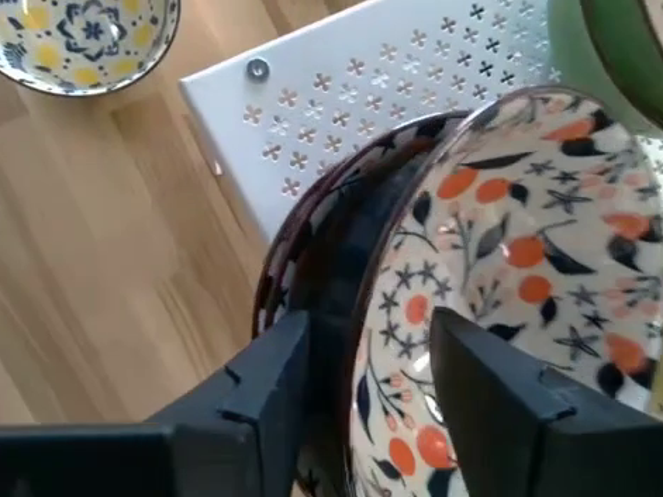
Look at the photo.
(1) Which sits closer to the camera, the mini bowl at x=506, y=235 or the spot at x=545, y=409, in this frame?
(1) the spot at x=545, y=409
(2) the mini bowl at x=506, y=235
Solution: (1)
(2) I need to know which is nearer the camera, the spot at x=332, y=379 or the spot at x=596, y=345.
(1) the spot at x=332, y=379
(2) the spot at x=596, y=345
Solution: (1)
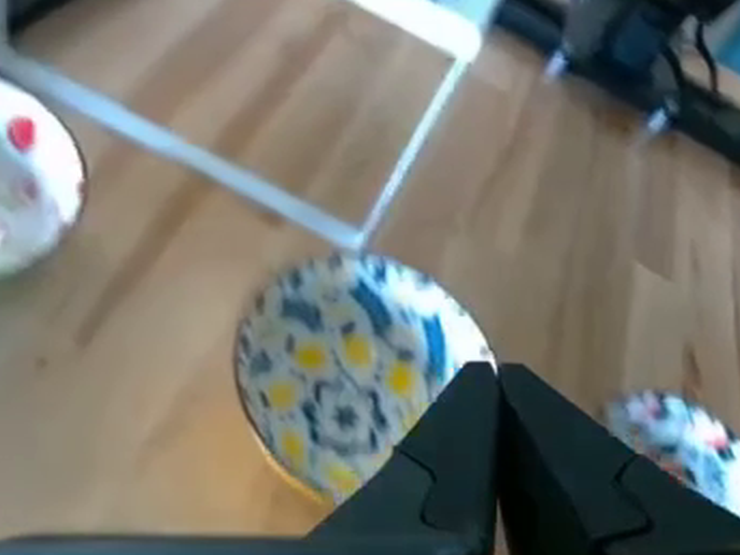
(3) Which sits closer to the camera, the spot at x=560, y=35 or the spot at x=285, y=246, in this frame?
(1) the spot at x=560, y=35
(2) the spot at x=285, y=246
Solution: (2)
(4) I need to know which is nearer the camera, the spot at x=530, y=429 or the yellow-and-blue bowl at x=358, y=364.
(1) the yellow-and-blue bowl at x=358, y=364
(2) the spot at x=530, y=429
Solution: (2)
